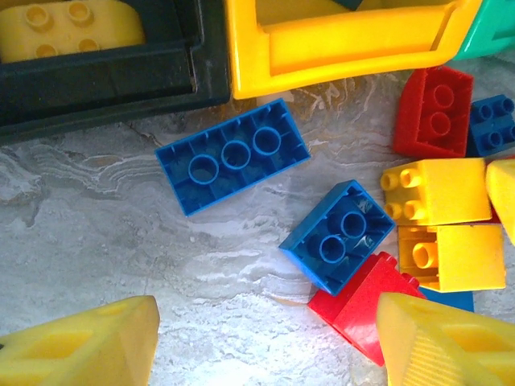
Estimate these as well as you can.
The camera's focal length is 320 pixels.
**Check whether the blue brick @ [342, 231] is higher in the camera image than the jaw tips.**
Yes.

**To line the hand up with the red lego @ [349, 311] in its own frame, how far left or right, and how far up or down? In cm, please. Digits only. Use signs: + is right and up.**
(3.7, -3.5)

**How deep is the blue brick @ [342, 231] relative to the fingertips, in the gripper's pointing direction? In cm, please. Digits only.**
6.0

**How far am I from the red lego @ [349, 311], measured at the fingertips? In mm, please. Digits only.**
62

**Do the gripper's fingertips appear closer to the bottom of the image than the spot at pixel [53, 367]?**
No.

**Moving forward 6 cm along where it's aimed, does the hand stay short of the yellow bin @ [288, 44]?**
Yes.

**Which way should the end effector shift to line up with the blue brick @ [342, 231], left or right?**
right

